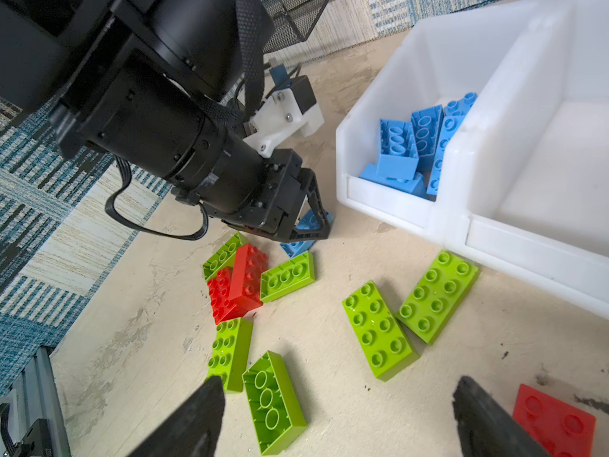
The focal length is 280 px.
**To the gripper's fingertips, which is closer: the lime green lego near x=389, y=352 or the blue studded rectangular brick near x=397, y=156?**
the lime green lego

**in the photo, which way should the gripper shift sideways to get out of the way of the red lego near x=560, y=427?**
left

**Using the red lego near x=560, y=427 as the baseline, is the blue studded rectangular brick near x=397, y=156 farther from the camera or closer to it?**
farther

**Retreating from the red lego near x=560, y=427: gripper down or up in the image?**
up

